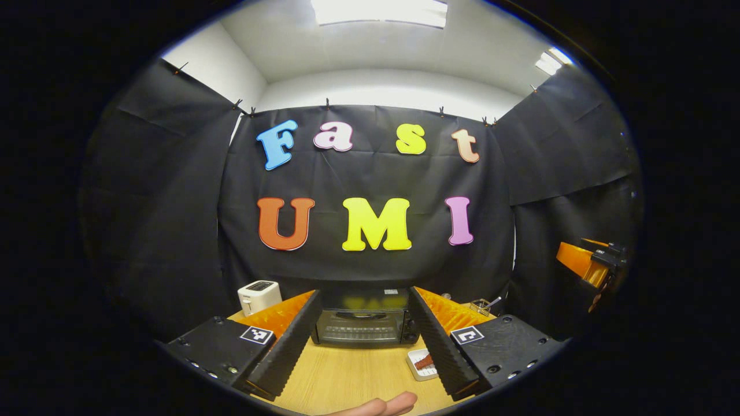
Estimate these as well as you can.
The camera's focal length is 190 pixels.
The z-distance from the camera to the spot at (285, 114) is 0.945 m.
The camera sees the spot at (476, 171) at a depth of 0.936 m.
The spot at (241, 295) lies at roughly 0.480 m from the camera.
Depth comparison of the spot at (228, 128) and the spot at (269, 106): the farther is the spot at (269, 106).
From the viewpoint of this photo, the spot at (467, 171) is 0.953 m away.
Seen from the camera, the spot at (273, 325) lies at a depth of 0.080 m.
